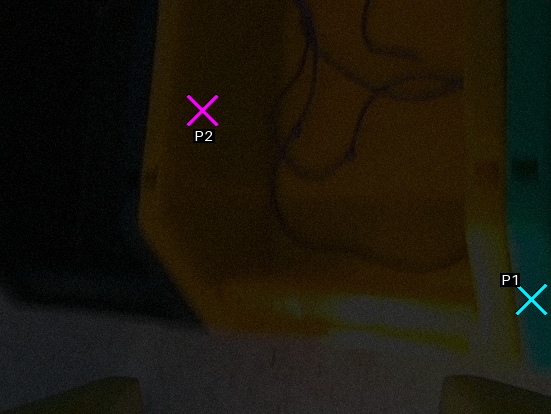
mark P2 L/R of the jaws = left
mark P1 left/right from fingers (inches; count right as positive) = 2.7
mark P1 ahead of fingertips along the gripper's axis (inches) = 2.8
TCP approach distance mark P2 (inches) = 6.0
